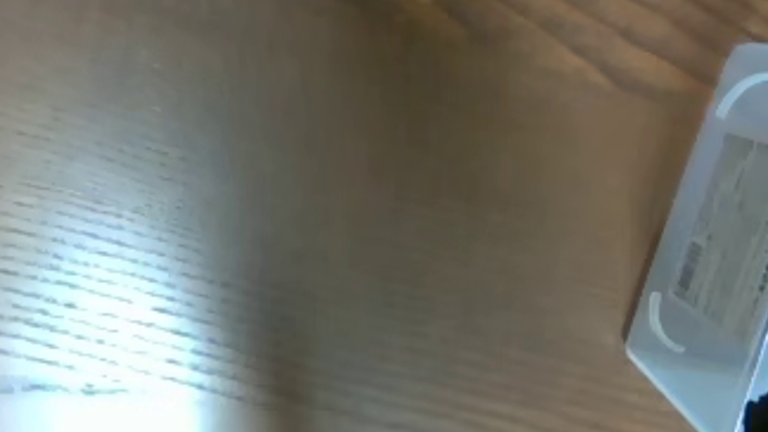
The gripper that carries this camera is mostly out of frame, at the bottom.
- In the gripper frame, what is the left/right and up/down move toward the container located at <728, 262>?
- 150 millimetres to the right; 112 millimetres down
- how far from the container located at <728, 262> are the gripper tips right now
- approximately 275 millimetres
